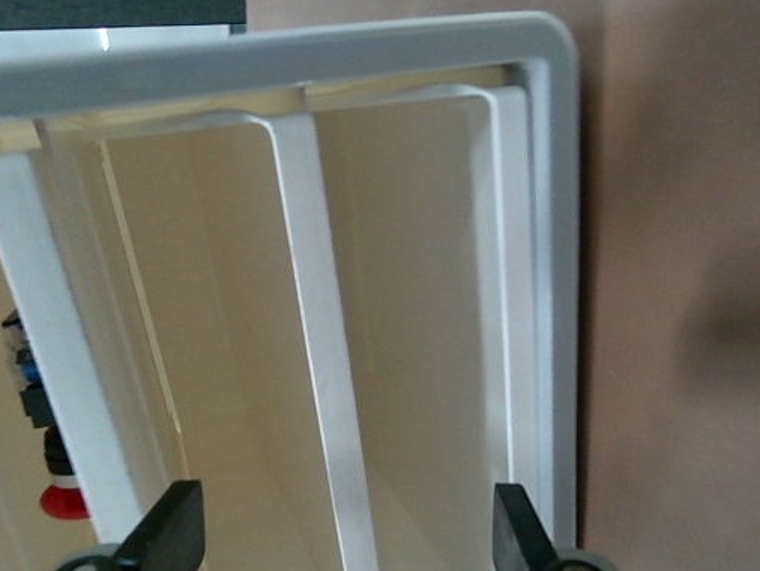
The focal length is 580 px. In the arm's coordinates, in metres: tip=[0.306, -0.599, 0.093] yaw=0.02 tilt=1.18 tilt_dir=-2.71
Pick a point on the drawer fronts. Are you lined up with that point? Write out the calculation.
Drawer fronts: at (325, 385)
Where the gripper would land if it went straight down: (614, 425)
Gap right in the picture ≈ -0.017 m
Gap up in the picture ≈ 0.035 m
Picture right, in the arm's axes = (cos(yaw), sin(yaw)) = (cos(0.02), sin(0.02)) = (1.000, 0.020)
Picture up, in the arm's axes = (-sin(yaw), cos(yaw)) = (-0.020, 1.000)
Move = gap right × picture right + gap up × picture up = -0.017 × (1.000, 0.020) + 0.035 × (-0.020, 1.000) = (-0.018, 0.035) m
Goal = tip + move = (0.306, -0.599) + (-0.018, 0.035) = (0.288, -0.564) m
Length of the move = √((-0.018)² + 0.035²) = 0.039 m
Lined up (within 0.02 m)? 0.039 ≥ 0.02, so no
